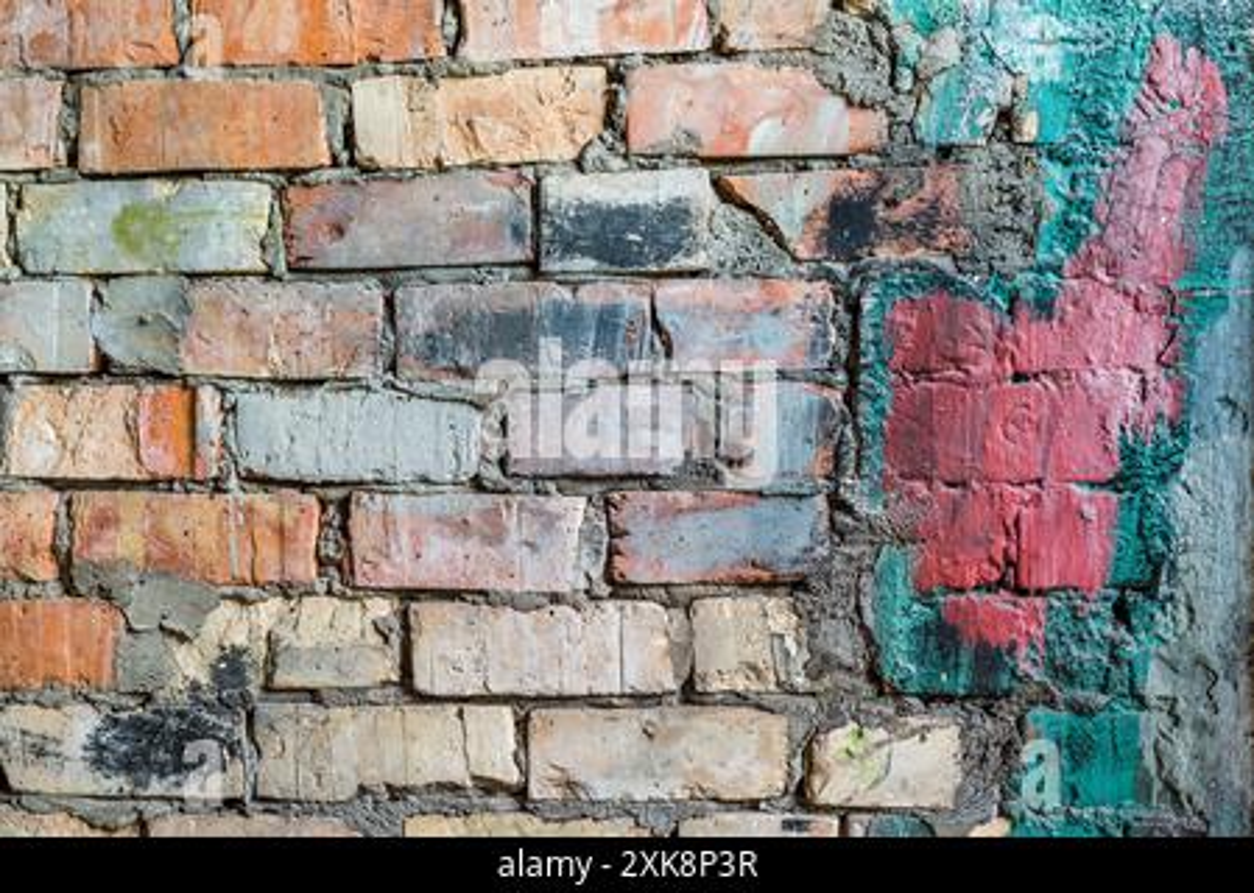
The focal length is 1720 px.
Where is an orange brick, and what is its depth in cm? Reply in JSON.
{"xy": [744, 113], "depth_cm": 166.8}
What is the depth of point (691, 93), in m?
1.670
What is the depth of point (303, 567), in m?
1.714
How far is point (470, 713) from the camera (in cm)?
171.4
